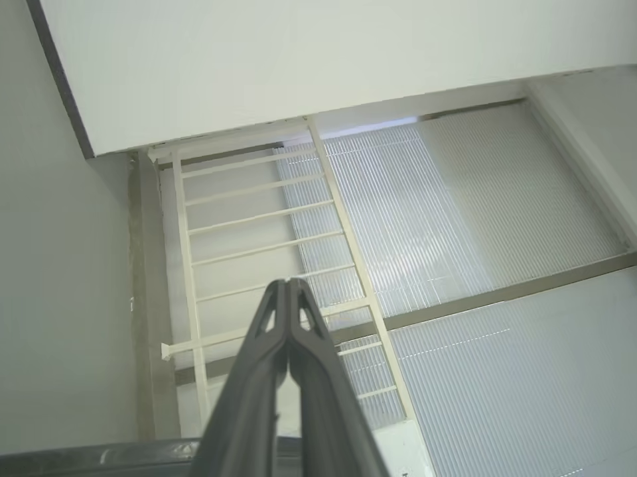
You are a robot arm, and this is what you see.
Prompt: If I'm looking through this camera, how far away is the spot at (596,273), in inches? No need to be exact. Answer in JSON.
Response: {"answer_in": 56}

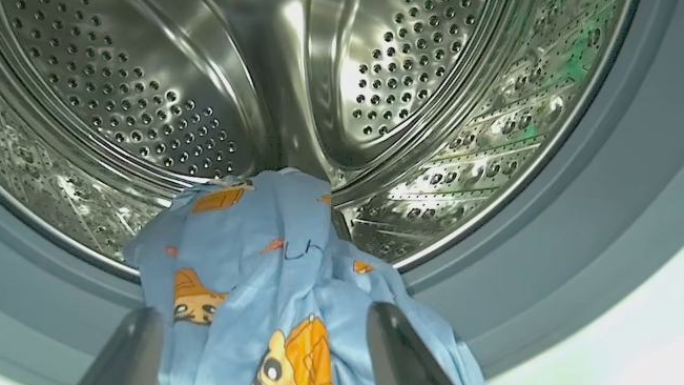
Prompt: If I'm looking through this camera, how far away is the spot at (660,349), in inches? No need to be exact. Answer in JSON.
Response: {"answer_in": 9}

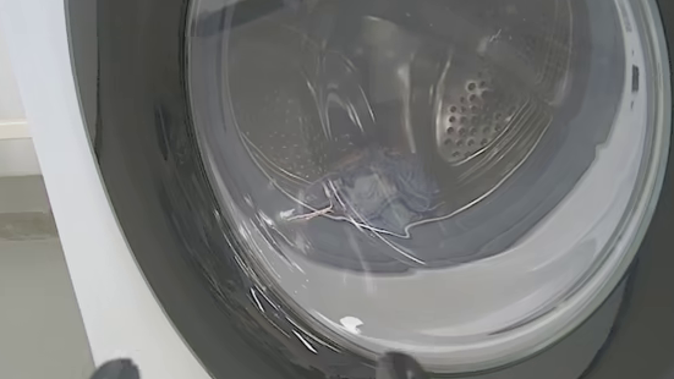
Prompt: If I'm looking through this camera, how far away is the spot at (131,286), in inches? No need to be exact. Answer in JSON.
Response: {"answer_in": 19}

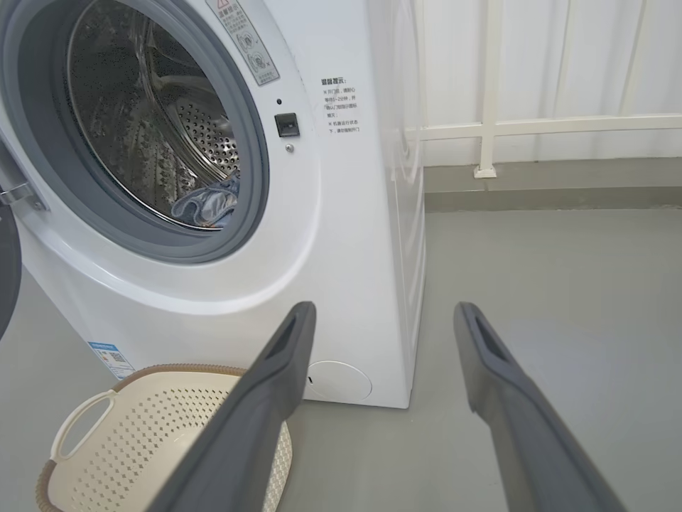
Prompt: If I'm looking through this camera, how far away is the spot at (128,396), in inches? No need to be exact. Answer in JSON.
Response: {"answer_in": 21}

